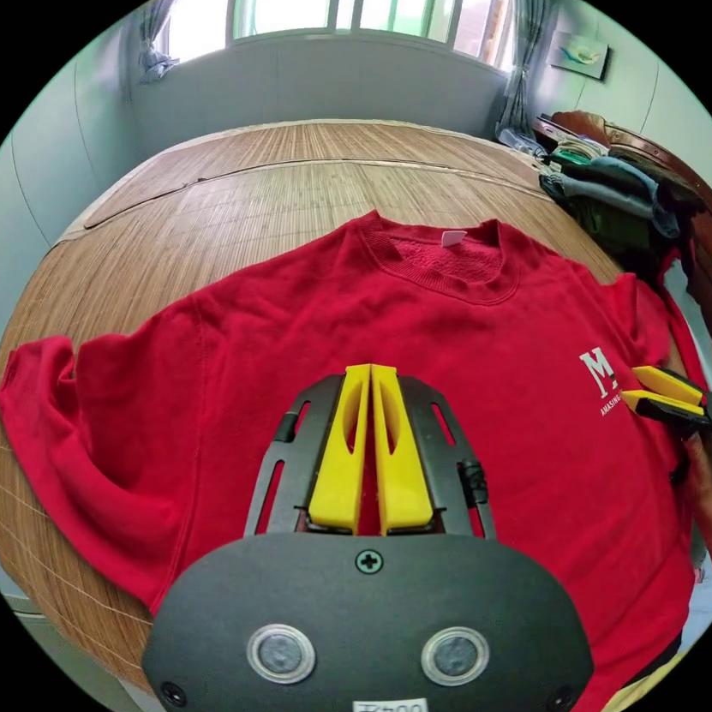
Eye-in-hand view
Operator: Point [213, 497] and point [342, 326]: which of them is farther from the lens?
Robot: point [342, 326]
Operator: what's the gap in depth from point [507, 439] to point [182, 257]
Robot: 9.5cm
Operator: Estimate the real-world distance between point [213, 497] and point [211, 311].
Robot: 13.7cm
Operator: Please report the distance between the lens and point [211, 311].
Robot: 17.5cm
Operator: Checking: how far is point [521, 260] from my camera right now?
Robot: 24.5cm
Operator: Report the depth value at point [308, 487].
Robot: 6.5cm
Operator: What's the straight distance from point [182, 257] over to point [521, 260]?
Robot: 40.6cm
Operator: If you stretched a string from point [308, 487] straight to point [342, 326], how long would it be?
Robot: 12.7cm
